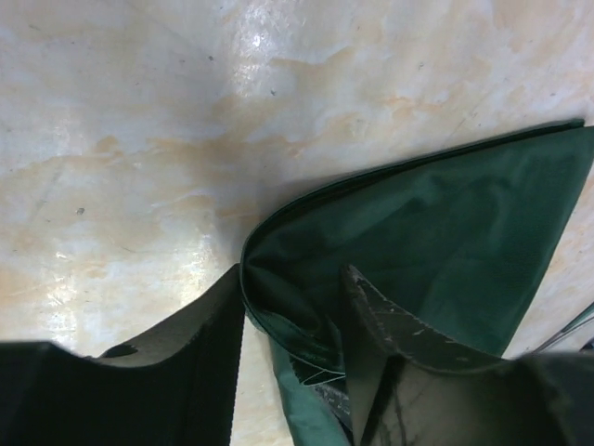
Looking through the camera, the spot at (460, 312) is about 263 millimetres away.
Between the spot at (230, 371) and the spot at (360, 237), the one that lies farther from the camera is the spot at (360, 237).
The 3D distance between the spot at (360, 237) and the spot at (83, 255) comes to 116 millimetres.
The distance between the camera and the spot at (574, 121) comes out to 204 millimetres.
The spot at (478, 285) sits 254 millimetres from the camera.
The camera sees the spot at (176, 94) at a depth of 119 millimetres.
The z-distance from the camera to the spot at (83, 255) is 141 millimetres.
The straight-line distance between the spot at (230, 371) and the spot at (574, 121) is 207 millimetres.
